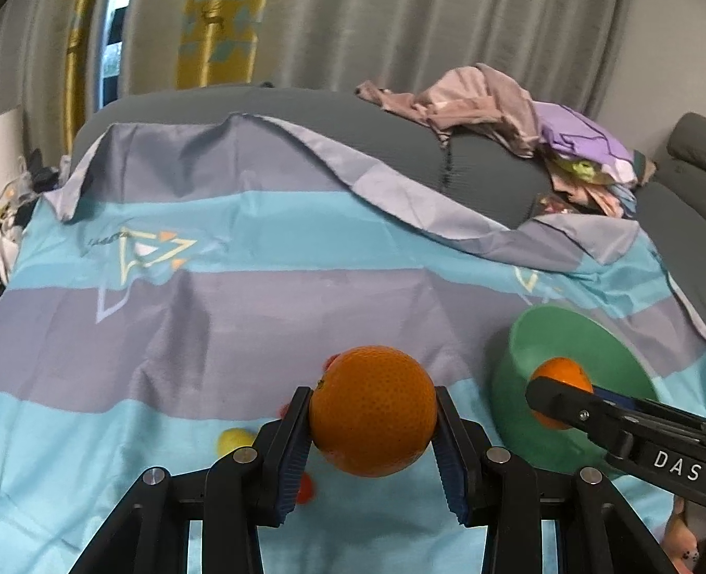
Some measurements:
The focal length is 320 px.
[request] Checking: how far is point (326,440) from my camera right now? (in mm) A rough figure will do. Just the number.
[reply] 91
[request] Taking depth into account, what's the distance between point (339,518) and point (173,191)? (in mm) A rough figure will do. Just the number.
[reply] 547
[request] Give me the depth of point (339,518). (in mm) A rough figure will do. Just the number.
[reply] 177
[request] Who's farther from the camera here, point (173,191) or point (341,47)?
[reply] point (341,47)
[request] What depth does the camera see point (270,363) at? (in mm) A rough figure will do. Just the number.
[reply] 285
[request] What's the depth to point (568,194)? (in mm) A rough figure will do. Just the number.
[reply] 620
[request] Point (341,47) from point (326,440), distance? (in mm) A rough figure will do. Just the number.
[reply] 1033
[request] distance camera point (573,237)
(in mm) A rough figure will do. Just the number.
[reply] 557
